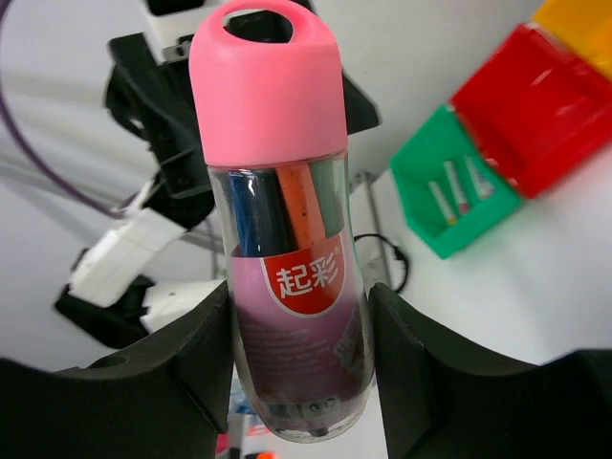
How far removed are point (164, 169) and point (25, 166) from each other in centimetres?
73.4

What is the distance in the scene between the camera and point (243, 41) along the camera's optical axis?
0.092 metres

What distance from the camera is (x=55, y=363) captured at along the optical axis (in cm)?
133.6

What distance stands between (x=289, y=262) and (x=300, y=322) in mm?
18

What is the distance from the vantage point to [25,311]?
1.121m

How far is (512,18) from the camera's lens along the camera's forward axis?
0.607 metres

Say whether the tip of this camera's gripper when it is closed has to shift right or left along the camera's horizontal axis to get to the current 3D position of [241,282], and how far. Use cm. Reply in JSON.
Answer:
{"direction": "left", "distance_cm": 1.8}

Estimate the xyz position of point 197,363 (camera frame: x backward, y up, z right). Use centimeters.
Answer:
(-8.7, -3.0, -2.7)

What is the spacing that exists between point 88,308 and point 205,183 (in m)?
0.335

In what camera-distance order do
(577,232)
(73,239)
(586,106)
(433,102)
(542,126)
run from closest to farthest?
(577,232)
(586,106)
(542,126)
(433,102)
(73,239)

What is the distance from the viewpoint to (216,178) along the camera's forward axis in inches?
4.18

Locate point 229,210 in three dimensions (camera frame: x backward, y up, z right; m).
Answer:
(-0.107, 0.007, -0.023)

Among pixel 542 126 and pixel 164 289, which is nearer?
pixel 542 126

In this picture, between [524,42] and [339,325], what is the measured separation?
0.494 meters

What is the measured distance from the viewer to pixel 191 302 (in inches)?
19.81

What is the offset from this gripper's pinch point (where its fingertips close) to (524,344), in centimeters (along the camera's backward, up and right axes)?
(-23.5, -9.2, 22.1)

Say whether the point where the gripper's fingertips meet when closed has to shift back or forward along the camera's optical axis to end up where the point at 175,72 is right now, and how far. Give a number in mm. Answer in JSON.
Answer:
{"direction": "forward", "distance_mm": 97}

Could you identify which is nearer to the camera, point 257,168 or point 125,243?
point 257,168

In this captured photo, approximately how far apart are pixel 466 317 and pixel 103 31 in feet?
2.275

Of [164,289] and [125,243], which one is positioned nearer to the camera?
[125,243]

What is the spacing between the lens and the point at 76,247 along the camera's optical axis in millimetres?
949

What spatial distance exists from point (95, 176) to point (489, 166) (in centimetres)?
75.3

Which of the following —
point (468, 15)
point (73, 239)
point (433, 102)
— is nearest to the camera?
point (468, 15)

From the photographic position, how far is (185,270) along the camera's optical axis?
3.403 feet

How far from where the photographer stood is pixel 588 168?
1.288ft

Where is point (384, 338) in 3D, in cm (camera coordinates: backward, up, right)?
(-11.9, -3.3, 2.3)

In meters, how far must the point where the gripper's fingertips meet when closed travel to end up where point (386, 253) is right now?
0.504
